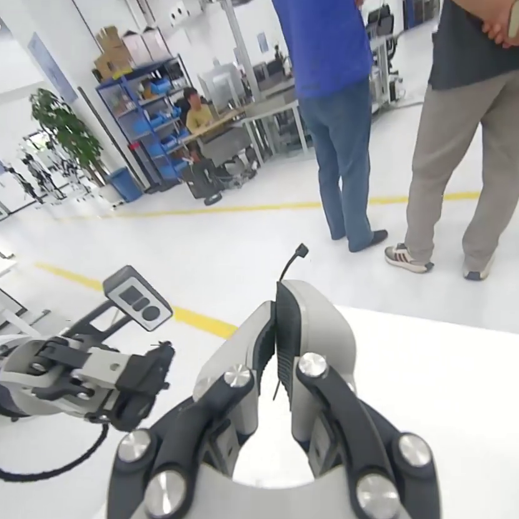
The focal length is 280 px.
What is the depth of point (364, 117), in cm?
127.9
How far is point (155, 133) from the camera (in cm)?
433.3
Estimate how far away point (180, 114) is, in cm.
416.7
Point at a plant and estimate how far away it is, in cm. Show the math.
Pixel: (54, 114)
Edge pixels: (61, 146), (84, 123)
Span in pixels = sqrt((84 - 61)^2 + (146 - 123)^2) = 33 px
Physical span: about 53.5 cm
Depth = focal length * physical span / span in pixels = 280 * 53.5 / 33 = 453.9 cm
